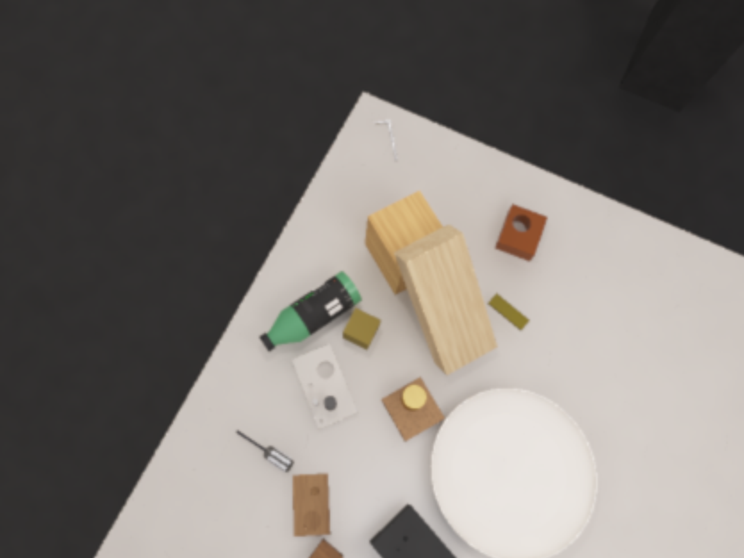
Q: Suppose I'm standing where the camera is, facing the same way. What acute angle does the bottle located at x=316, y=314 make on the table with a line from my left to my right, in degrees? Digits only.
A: 36
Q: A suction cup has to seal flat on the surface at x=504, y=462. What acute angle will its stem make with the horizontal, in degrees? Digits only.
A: 90
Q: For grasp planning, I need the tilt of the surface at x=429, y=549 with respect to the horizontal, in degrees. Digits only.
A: 0
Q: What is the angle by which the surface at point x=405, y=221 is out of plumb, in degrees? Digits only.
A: 90
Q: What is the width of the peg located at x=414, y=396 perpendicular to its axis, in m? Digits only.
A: 0.035
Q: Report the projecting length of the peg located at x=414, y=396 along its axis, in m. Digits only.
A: 0.039
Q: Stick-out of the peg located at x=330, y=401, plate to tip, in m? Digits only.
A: 0.034
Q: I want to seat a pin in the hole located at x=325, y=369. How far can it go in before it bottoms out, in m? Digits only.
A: 0.012
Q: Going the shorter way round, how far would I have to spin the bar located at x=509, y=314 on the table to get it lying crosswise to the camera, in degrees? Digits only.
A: 41
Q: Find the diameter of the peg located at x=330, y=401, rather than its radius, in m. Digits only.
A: 0.020
